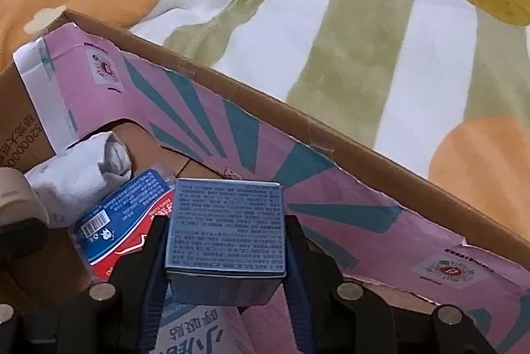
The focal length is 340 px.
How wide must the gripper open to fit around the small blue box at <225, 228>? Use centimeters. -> About 3.7 cm
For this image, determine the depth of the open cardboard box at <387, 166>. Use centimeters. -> About 10.8 cm
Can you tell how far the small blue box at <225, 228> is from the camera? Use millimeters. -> About 105 mm
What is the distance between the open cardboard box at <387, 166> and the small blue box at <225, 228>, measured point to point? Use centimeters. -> About 5.9 cm
